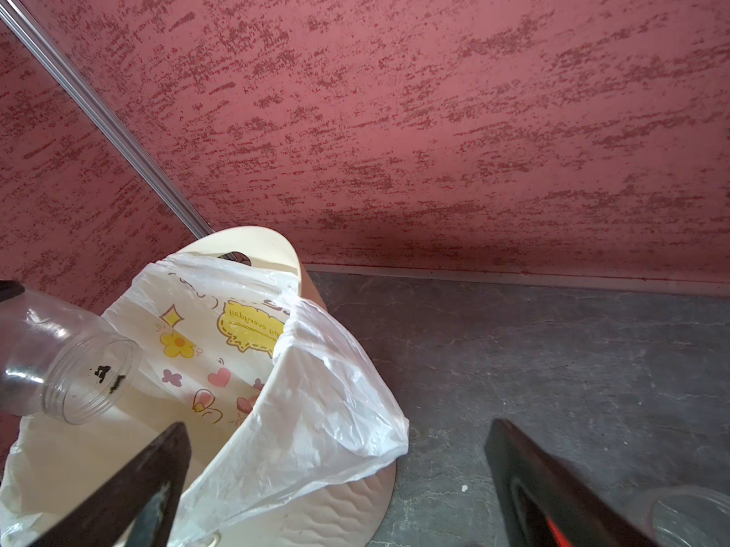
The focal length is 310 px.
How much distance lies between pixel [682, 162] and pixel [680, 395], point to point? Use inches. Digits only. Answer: 8.9
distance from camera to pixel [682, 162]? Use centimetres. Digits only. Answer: 34.3
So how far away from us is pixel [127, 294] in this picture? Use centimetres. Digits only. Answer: 31.0
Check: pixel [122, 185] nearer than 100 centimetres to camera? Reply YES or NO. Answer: YES
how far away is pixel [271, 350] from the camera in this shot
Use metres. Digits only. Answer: 0.368
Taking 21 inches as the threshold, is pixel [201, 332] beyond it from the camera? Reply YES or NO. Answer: NO
